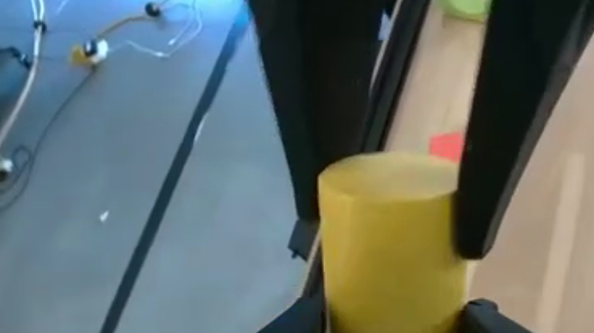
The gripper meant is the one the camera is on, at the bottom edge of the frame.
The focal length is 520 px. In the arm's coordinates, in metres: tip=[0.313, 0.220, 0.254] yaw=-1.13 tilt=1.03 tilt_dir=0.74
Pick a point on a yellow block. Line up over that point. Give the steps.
Yellow block: at (393, 266)
Going straight down, the gripper lands at: (390, 323)
Gap right in the picture ≈ 0.008 m
Gap up in the picture ≈ 0.003 m
Picture right, in the arm's axes = (cos(yaw), sin(yaw)) = (cos(-1.13), sin(-1.13)) = (0.427, -0.904)
Picture up, in the arm's axes = (-sin(yaw), cos(yaw)) = (0.904, 0.427)
Move = gap right · picture right + gap up · picture up = 0.008 · (0.427, -0.904) + 0.003 · (0.904, 0.427) = (0.006, -0.006) m
Goal = tip + move = (0.313, 0.220) + (0.006, -0.006) = (0.319, 0.214) m
Distance to move = √(0.006² + (-0.006)²) = 0.008 m
Lined up before the move (within 0.02 m)? 0.008 < 0.02, so yes
